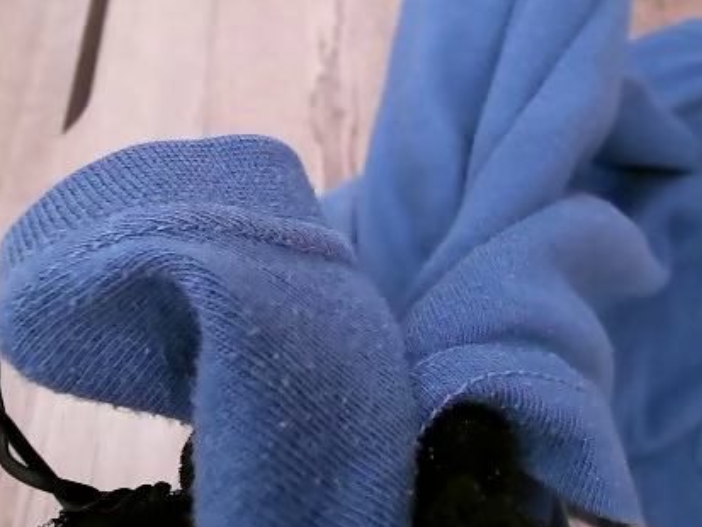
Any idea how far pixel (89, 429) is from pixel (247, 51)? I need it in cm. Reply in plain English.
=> The distance from pixel (89, 429) to pixel (247, 51) is 22.4 centimeters.
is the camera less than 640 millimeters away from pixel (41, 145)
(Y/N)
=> Y
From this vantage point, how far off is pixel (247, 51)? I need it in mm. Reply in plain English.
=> Pixel (247, 51) sits 355 millimeters from the camera.
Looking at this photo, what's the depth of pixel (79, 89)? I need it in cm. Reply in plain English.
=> Seen from the camera, pixel (79, 89) lies at a depth of 35.9 centimeters.
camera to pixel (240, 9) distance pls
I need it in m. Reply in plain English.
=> The z-distance from the camera to pixel (240, 9) is 0.373 meters.
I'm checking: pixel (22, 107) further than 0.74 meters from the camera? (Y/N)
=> N
